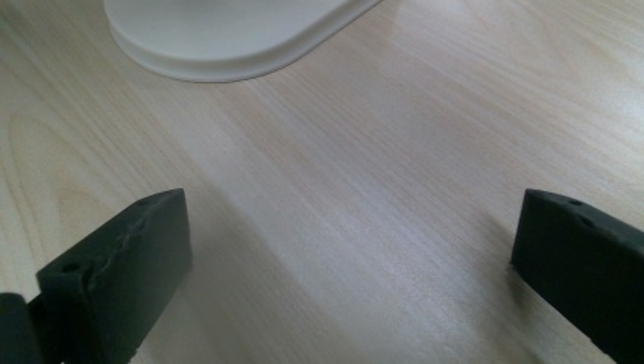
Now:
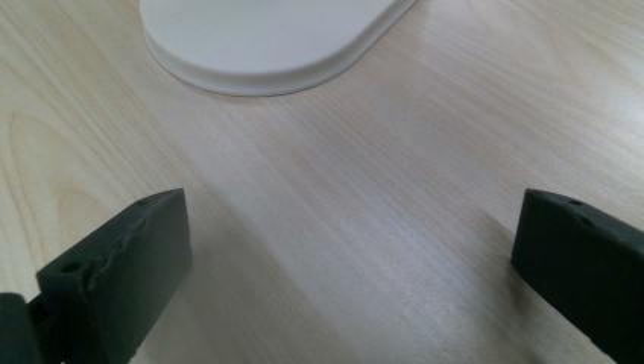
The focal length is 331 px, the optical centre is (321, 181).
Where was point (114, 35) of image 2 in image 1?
[113, 35]
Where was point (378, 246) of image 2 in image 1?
[379, 242]
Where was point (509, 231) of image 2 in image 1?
[509, 226]
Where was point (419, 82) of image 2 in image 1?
[418, 79]
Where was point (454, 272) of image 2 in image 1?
[455, 267]
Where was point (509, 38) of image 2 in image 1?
[506, 35]
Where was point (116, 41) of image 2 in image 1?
[114, 41]
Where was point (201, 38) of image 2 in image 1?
[199, 38]
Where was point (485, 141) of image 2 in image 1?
[483, 137]
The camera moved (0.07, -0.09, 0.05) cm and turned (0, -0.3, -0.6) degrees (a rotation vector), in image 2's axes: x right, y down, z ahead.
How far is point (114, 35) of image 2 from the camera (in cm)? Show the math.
Match in image 1: (113, 35)
Lens distortion: small
Without the rotation = (113, 35) rotated by (0, 0.3, 0.6) degrees = (117, 33)
Shift in x = 117 - 114 = 3 px, too small to triangulate
Estimated depth: about 14.5 cm
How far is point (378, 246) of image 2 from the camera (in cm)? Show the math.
Match in image 1: (379, 242)
Lens distortion: small
Without the rotation = (379, 242) rotated by (0, 0.3, 0.6) degrees = (380, 243)
Shift in y = 243 - 246 = -3 px, too small to triangulate
Estimated depth: about 10.3 cm
